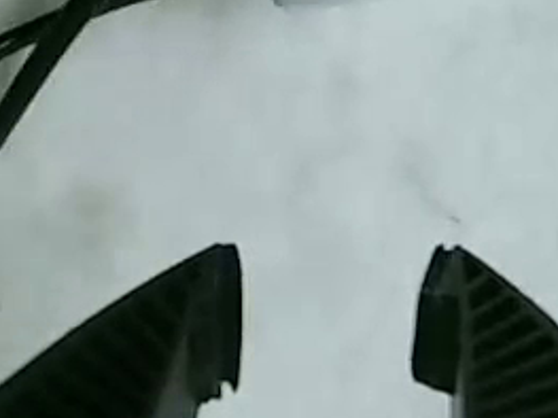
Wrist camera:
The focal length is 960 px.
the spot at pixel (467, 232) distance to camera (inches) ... 8
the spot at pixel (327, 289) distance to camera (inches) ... 8
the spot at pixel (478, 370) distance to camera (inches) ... 4
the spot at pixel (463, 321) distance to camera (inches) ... 5
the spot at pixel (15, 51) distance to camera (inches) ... 7
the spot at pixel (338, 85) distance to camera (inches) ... 8
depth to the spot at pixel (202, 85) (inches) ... 8
